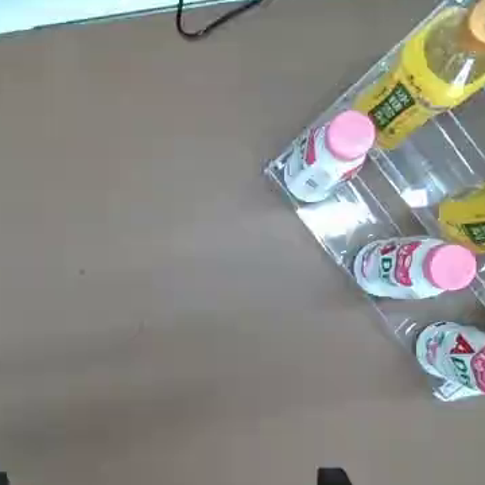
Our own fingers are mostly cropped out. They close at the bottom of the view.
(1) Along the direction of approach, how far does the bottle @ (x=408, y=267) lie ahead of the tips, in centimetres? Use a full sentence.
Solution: Projected onto the approach axis, the distance from the fingertips to the bottle @ (x=408, y=267) comes to 31.8cm.
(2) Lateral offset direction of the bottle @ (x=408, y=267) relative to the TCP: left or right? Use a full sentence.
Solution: Measured against the claw, the bottle @ (x=408, y=267) lies right.
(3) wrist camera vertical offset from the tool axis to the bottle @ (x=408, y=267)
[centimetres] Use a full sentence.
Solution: Relative to where the jaws point in the wrist view, the bottle @ (x=408, y=267) is 3.9cm up.
